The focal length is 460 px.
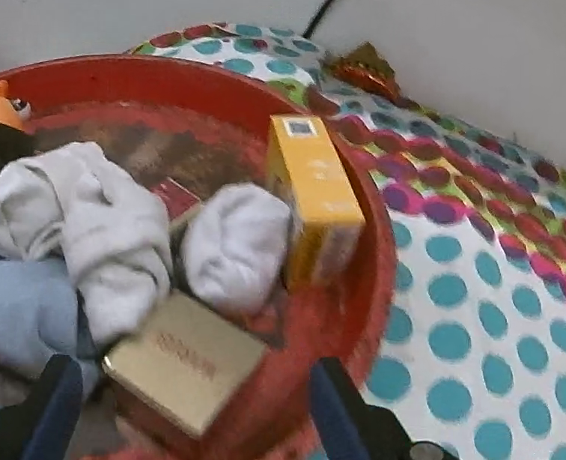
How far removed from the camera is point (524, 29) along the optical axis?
33.2cm

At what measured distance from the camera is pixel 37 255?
0.647 feet

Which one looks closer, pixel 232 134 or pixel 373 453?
pixel 373 453

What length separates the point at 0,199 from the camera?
0.18 metres

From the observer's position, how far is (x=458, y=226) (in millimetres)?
293

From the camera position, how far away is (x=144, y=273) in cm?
16.5

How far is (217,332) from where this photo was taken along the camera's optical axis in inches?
6.46

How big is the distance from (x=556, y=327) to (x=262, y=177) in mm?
218

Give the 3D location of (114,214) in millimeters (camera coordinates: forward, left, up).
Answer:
(168, 64, 6)

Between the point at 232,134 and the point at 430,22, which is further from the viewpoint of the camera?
the point at 430,22

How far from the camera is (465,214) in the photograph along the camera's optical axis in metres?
0.30

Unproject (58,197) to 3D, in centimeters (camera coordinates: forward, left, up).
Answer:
(19.9, 10.6, 1.6)

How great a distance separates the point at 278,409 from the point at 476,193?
9.06 inches

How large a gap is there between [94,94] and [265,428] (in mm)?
276

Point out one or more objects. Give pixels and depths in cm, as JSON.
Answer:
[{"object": "orange toy", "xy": [0, 104], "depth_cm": 23.7}, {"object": "yellow box", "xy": [318, 201], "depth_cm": 21.2}, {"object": "bedspread", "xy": [539, 321], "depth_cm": 25.4}, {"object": "gold box", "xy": [187, 366], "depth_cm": 15.2}, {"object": "blue sock", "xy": [15, 314], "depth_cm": 15.5}, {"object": "round red tray", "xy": [352, 336], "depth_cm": 19.8}]

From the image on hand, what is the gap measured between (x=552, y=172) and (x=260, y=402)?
34.4cm

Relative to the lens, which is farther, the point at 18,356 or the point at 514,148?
the point at 514,148

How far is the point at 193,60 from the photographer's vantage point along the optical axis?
35.4cm
